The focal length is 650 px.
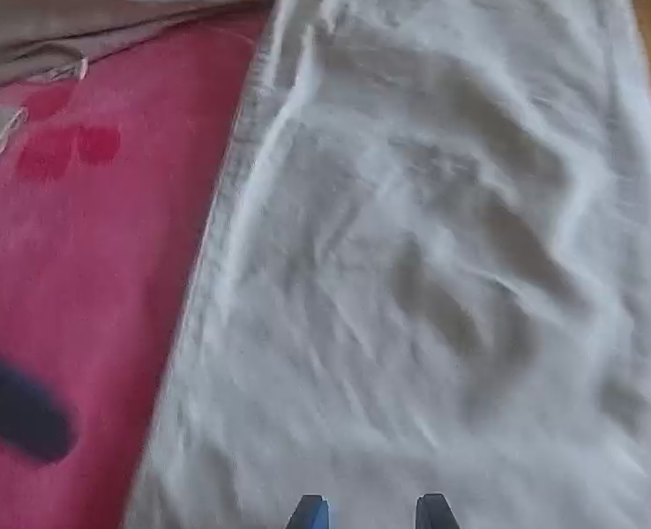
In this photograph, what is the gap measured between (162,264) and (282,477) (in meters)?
0.125

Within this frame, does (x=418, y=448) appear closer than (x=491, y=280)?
Yes

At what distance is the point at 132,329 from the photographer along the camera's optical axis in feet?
0.924

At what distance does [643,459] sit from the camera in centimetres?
22.0

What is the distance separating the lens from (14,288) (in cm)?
30.7

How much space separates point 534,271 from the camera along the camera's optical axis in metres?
0.279

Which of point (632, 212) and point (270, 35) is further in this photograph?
point (270, 35)

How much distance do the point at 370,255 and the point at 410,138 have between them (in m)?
0.083

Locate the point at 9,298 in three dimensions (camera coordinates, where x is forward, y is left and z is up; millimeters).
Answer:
(303, 157, -13)

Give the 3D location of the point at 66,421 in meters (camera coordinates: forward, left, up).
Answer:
(0.241, 0.103, -0.059)

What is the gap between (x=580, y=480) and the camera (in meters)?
0.217

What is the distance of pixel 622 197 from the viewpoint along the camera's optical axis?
1.023 ft

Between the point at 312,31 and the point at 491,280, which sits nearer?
the point at 491,280

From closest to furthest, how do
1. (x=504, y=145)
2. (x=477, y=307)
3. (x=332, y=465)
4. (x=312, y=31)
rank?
(x=332, y=465) → (x=477, y=307) → (x=504, y=145) → (x=312, y=31)

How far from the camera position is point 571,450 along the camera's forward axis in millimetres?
225

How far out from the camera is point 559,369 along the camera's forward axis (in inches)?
9.73

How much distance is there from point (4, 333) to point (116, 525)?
11.8 centimetres

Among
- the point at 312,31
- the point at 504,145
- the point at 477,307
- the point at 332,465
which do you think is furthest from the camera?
the point at 312,31

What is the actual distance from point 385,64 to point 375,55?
0.011m

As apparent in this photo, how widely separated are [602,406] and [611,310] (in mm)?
47

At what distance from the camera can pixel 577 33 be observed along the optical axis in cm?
40.9

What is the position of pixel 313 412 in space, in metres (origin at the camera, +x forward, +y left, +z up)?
(0.243, 0.005, -0.055)

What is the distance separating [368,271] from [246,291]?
5.3 centimetres
